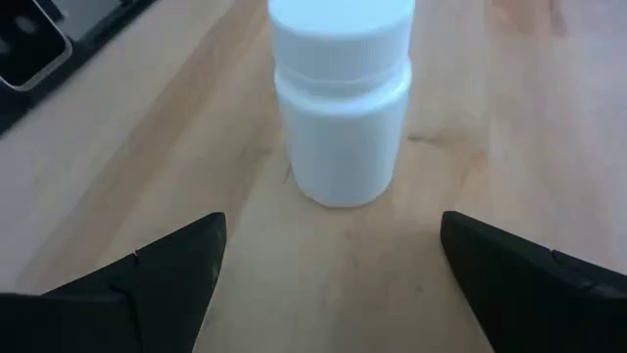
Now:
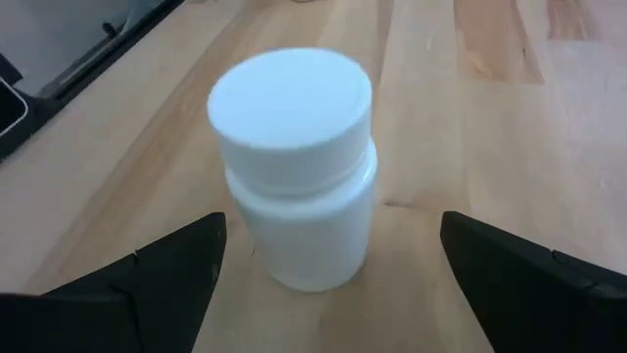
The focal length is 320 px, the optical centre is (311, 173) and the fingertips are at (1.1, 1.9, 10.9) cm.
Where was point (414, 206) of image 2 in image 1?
[437, 141]
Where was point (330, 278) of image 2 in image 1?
[357, 195]
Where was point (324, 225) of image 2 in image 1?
[357, 125]
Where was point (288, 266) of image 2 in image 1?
[319, 175]
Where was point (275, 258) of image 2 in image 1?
[308, 166]
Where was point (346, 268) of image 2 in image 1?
[372, 185]
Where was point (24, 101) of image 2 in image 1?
[65, 38]
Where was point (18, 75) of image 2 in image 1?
[59, 14]
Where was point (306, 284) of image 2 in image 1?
[333, 199]
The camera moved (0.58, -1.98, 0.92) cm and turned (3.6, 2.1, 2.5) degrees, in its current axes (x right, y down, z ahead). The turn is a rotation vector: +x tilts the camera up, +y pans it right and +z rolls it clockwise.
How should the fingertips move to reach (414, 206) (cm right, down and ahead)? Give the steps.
Match in image 1: (437, 141)
Lens distortion: small
Corrected for the turn = (437, 141) rotated by (-3.6, -2.1, -2.5) degrees = (422, 156)
Shift in y = 156 − 206 = -50 px
Pixels from centre = 156 − 173 = -17 px
Depth = (focal length × move down − pixels from centre × move ahead) / shift = (320 × (-1.98) − (-17) × 0.92) / (-50) = (-633.6 − (-15.64)) / (-50) = -617.96 / (-50) = 12.4 cm
Right of the camera = (x − centre x) × depth / focal length = (414 − 311) × 12.4 / 320 = 4.0 cm
Down from the camera = (y − centre y) × depth / focal length = (206 − 173) × 12.4 / 320 = 1.3 cm
Offset = (right, down, depth) − fingertips = (4.0, 1.3, 12.4) − (1.1, 1.9, 10.9) = (2.9, -0.6, 1.5) cm
If I closed now, would that point be between the fingertips? no
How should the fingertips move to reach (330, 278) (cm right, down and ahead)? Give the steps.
Match in image 1: (357, 195)
Lens distortion: small
Corrected for the turn = (357, 195) rotated by (-3.6, -2.1, -2.5) degrees = (347, 213)
Shift in y = 213 − 278 = -65 px
Pixels from centre = 213 − 173 = 40 px
Depth = (focal length × move down − pixels from centre × move ahead) / shift = (320 × (-1.98) − 40 × 0.92) / (-65) = (-633.6 − 36.8) / (-65) = -670.4 / (-65) = 10.3 cm
Right of the camera = (x − centre x) × depth / focal length = (330 − 311) × 10.3 / 320 = 0.6 cm
Down from the camera = (y − centre y) × depth / focal length = (278 − 173) × 10.3 / 320 = 3.4 cm
Offset = (right, down, depth) − fingertips = (0.6, 3.4, 10.3) − (1.1, 1.9, 10.9) = (-0.5, 1.5, -0.6) cm
If I closed now, would that point be between the fingertips? maybe
